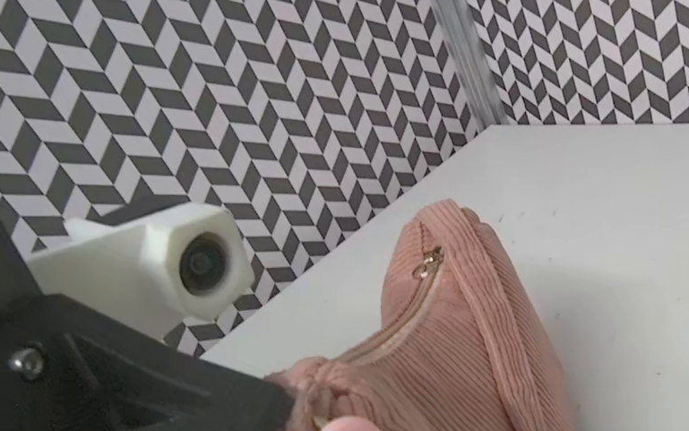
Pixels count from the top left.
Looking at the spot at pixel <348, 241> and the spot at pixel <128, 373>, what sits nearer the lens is the spot at pixel <128, 373>.
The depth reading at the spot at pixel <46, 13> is five hundred ninety-seven millimetres.
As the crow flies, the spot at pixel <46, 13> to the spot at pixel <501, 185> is four hundred twenty-eight millimetres.
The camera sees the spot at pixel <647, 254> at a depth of four hundred fourteen millimetres.
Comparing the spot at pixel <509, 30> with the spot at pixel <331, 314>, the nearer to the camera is the spot at pixel <331, 314>.
